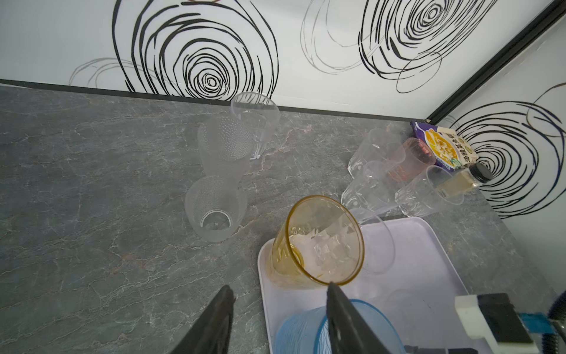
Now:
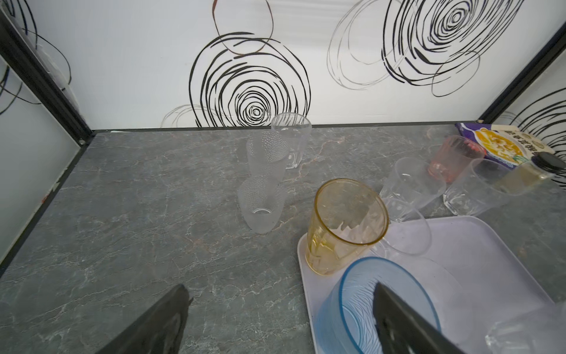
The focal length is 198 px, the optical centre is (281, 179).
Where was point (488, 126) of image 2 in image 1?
[435, 128]
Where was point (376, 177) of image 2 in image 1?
[339, 173]
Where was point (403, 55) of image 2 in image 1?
[378, 43]
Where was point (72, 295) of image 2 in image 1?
out of view
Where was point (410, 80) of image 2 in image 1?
[380, 72]
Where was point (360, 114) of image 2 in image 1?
[328, 100]
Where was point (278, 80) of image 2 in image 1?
[240, 45]
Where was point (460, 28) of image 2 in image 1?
[433, 25]
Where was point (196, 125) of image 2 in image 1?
[127, 88]
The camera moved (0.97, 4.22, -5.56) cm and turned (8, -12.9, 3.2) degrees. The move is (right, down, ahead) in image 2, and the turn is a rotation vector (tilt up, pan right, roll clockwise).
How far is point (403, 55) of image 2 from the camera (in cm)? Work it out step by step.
Same point in image 1: (378, 43)
Lens distortion: small, but non-square pixels can throw off triangulation
Estimated depth ~ 49.8 cm
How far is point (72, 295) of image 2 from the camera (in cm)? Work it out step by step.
Same point in image 1: out of view, so can't triangulate
Estimated depth ~ 27.4 cm
